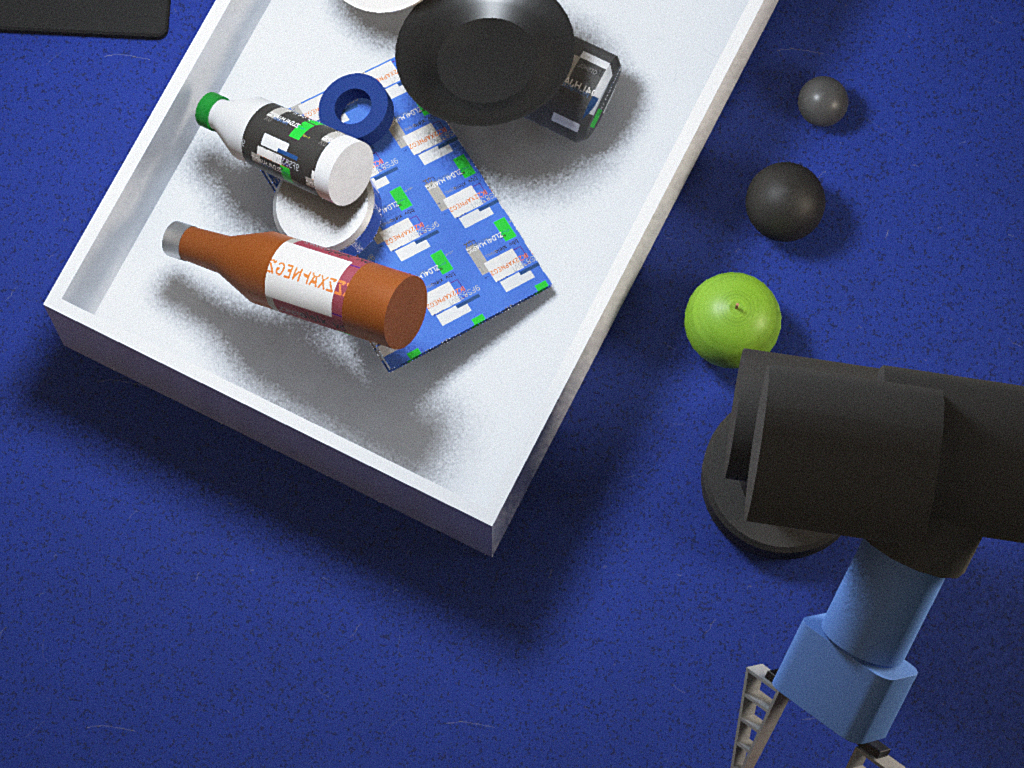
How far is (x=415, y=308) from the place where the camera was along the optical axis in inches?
91.64

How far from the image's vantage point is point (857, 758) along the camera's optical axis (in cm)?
196.5

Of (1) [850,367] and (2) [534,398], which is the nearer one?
(1) [850,367]

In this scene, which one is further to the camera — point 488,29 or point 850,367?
point 488,29

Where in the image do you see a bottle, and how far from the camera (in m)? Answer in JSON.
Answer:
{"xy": [289, 146], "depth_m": 2.351}

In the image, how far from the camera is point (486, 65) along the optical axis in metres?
2.44

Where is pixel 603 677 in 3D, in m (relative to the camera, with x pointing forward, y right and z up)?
(2.406, 0.074, -0.238)

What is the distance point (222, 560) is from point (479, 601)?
0.700 feet

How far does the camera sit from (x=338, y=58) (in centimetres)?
253.9

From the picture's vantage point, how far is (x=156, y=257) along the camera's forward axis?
8.175ft

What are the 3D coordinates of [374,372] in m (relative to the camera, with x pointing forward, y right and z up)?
(2.467, -0.114, 0.010)

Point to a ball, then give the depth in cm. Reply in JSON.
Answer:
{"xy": [785, 201], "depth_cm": 244.4}

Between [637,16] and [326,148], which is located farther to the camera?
[637,16]

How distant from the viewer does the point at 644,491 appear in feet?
8.03

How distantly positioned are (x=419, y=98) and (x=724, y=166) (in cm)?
28.1

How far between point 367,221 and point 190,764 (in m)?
0.46

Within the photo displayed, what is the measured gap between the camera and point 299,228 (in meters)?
2.39

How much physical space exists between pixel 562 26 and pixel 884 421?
70.5cm

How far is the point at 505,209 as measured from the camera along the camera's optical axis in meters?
2.50
